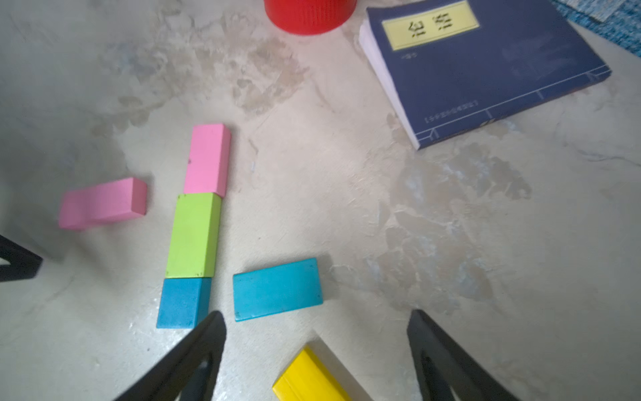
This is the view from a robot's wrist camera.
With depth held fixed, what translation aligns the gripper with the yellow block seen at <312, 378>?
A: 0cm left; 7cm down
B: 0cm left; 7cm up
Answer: A
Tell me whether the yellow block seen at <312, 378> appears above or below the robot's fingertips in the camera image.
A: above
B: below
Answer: B
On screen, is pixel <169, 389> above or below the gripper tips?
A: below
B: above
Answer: A
